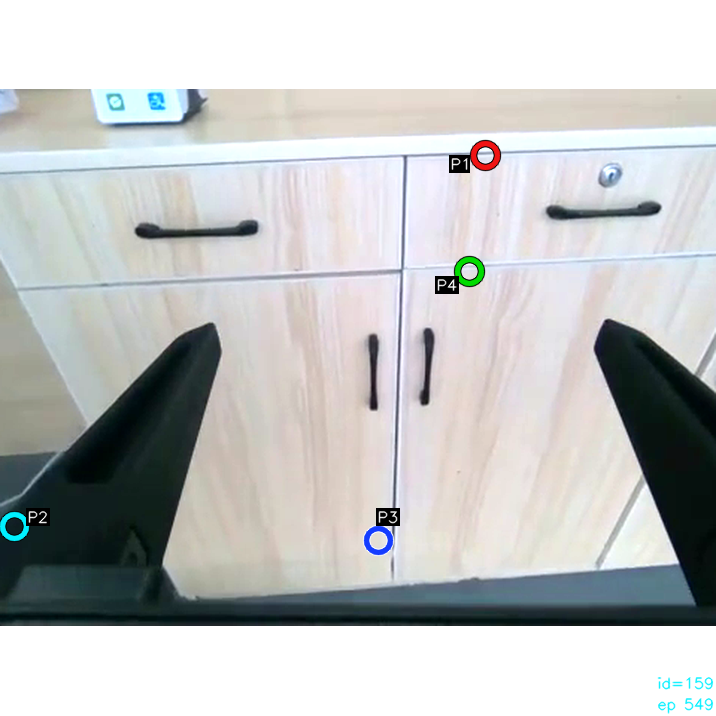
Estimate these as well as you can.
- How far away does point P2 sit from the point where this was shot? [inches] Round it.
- 3 inches.
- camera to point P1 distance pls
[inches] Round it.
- 20 inches.
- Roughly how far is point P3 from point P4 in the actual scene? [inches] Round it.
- 26 inches.
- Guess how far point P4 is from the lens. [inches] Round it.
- 23 inches.
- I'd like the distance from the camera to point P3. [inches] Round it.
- 40 inches.
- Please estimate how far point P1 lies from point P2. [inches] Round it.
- 21 inches.
